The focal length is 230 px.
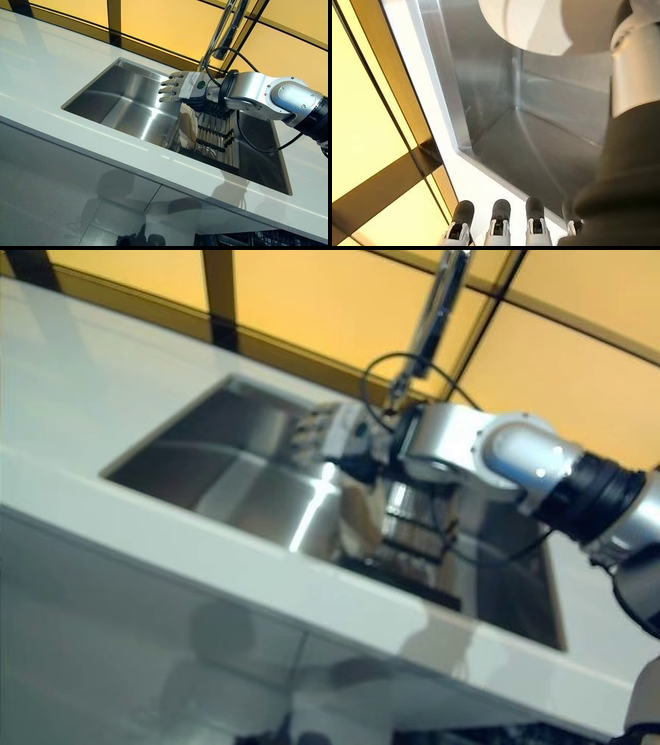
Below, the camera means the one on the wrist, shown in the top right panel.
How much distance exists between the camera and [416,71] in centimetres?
50.4

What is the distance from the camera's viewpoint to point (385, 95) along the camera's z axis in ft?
1.81

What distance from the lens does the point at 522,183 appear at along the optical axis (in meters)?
0.51

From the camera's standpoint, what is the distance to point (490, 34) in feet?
1.61
